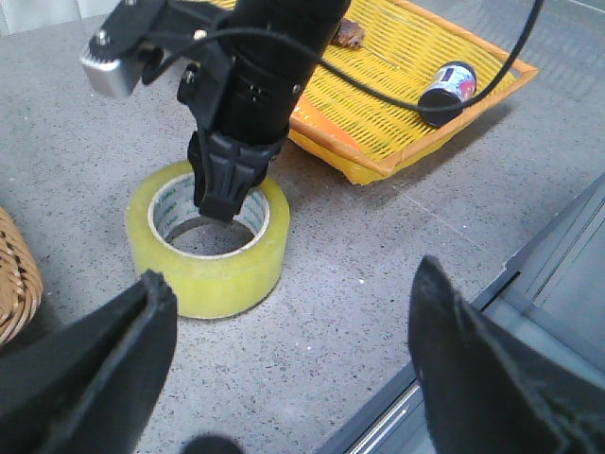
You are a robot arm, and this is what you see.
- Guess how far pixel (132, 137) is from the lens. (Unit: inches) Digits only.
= 19
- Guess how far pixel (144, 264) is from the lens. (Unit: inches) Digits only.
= 12
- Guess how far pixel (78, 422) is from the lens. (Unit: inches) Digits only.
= 3
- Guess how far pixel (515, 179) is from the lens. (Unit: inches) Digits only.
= 19
